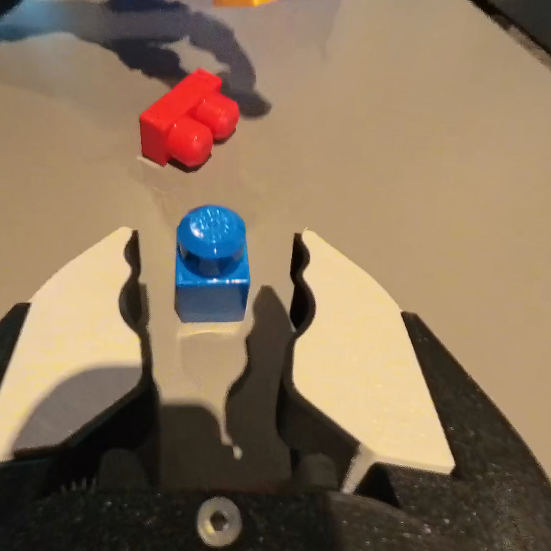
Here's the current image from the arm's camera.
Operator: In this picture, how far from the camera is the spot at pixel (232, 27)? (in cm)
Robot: around 33.7 cm
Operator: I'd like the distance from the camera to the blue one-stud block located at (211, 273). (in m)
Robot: around 0.152 m
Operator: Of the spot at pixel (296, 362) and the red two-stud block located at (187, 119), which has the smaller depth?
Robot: the spot at pixel (296, 362)
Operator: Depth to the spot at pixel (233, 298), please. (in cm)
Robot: around 16.7 cm
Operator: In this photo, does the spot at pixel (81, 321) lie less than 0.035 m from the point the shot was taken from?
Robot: no
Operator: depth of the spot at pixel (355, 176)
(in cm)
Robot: around 25.4 cm
